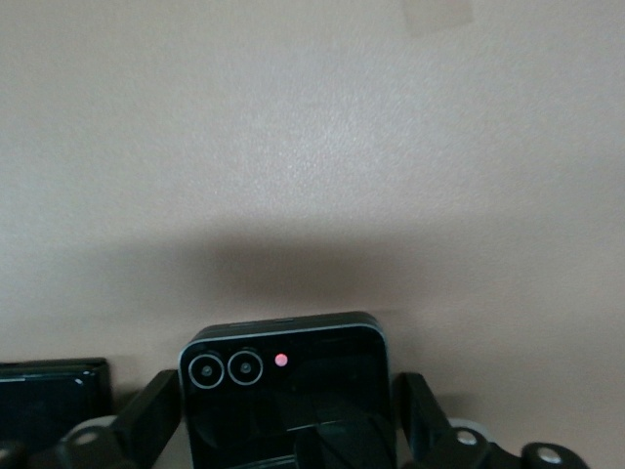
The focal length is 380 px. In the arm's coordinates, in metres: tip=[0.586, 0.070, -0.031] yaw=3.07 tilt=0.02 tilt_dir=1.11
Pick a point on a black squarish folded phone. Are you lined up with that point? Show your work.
Black squarish folded phone: pixel (284, 366)
Going straight down, the gripper lands at: (291, 381)
Offset right in the picture: about 0.001 m
Offset up in the picture: about 0.024 m
Picture right, in the arm's axes = (cos(yaw), sin(yaw)) = (cos(3.07), sin(3.07)) = (-0.997, 0.072)
Picture up, in the arm's axes = (-sin(yaw), cos(yaw)) = (-0.072, -0.997)
Move = offset right * picture right + offset up * picture up = 0.001 * (-0.997, 0.072) + 0.024 * (-0.072, -0.997) = (-0.003, -0.024) m
Target = tip + move = (0.586, 0.070) + (-0.003, -0.024) = (0.583, 0.046) m
Distance to move = sqrt((-0.003)^2 + (-0.024)^2) = 0.024 m
Lined up (within 0.02 m)? 0.024 >= 0.02, so no
